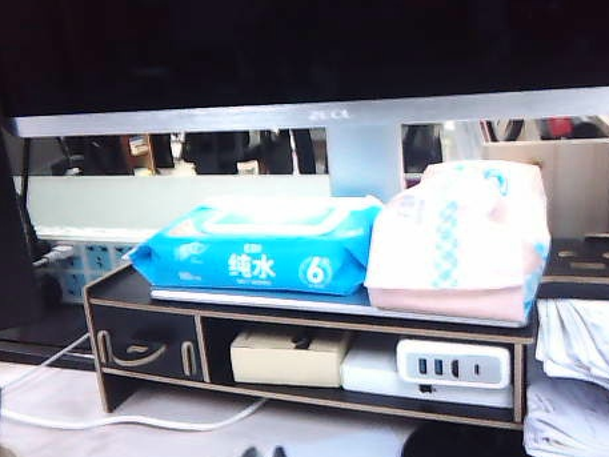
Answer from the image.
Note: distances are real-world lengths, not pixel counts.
Distance from point (323, 451) to point (444, 331)? Roughly is fine. 14 centimeters
Which is closest to the camera between point (444, 331) and point (173, 348)? point (444, 331)
Depth-wise, which is further back, point (553, 419) or point (585, 275)? point (585, 275)
Distance of point (403, 87) from the lens? Roughly is fine. 44 centimeters
Need depth of point (323, 451) from the camera. Roughly is fine. 47 centimeters
how far away is point (403, 87) from point (553, 419)
Roughly is fine. 25 centimeters
What's the spatial distance between point (173, 348) and point (456, 28)? Roughly is fine. 33 centimeters
